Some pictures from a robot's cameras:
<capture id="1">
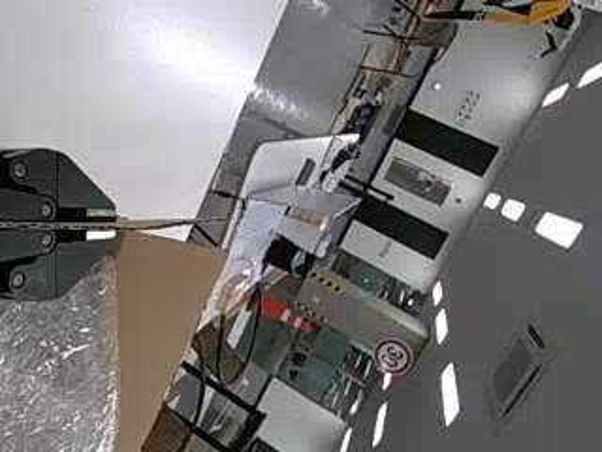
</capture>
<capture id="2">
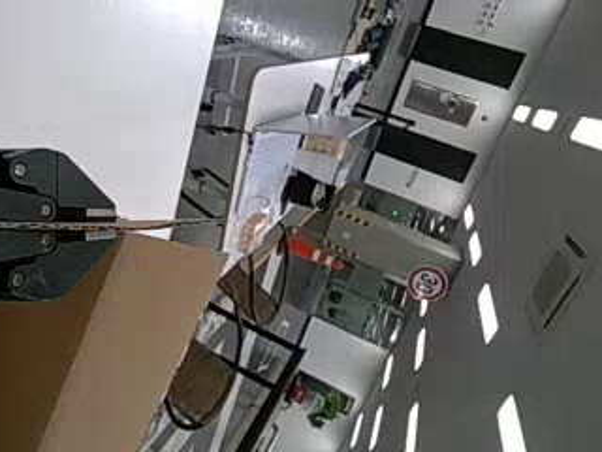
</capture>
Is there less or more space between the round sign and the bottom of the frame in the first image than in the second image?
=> Less
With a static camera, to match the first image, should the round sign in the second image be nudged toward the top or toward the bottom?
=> Toward the bottom
